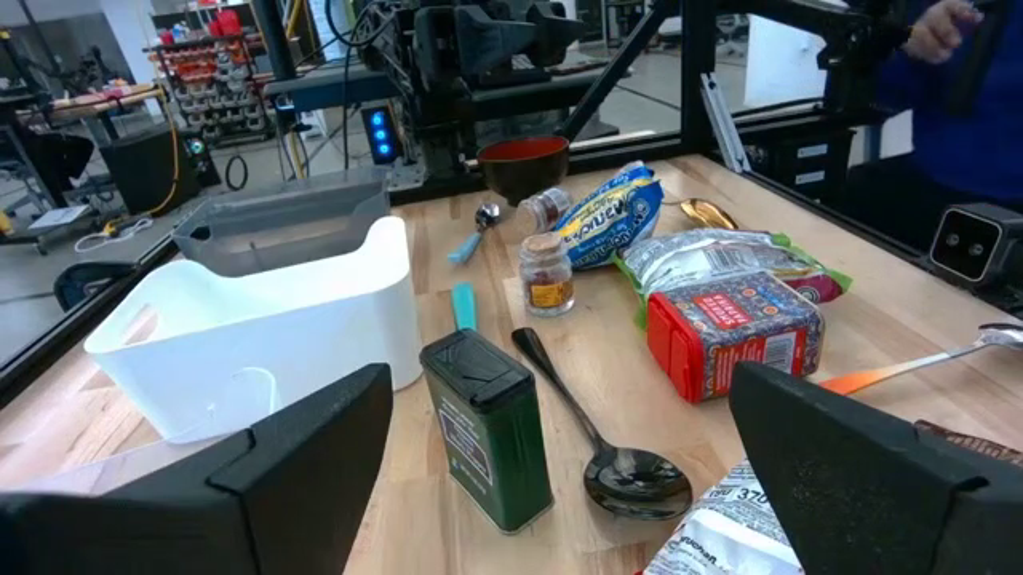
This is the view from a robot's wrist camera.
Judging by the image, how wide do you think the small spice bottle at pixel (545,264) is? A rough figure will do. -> About 39 mm across.
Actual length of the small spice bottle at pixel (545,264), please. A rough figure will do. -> I make the small spice bottle at pixel (545,264) about 64 mm.
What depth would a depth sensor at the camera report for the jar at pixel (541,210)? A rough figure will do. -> It's about 550 mm away.
